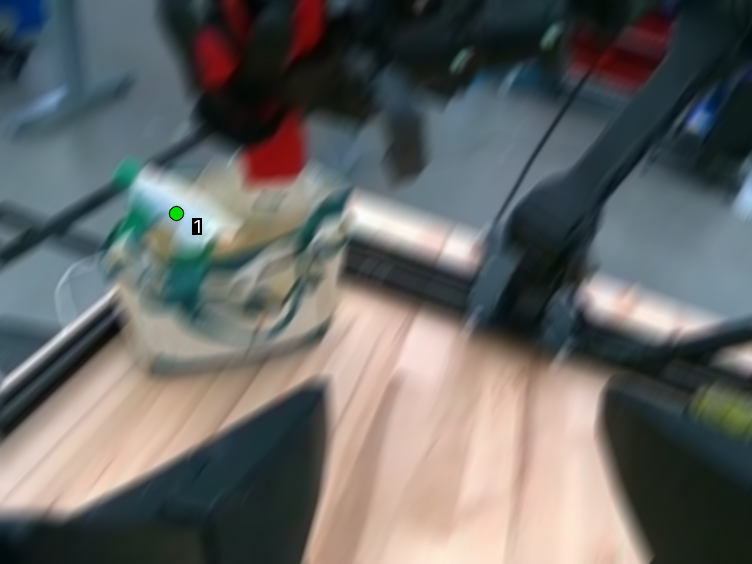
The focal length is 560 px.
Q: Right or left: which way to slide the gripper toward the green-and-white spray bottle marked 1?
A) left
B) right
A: A
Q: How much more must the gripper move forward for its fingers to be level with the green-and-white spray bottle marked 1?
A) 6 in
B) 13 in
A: B
